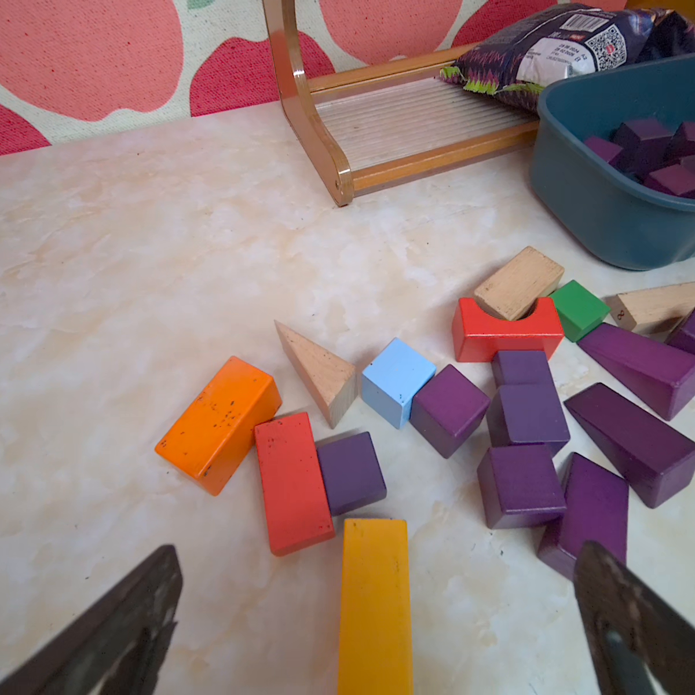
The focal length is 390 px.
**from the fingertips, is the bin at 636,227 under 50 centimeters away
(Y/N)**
Y.

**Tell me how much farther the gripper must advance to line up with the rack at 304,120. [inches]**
12.9 inches.

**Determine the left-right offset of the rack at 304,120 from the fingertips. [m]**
Left by 0.060 meters.

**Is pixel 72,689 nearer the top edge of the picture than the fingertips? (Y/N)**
N.

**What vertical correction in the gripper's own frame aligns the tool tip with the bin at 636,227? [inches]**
Up by 1.3 inches.

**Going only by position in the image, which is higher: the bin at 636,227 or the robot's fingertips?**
The bin at 636,227.

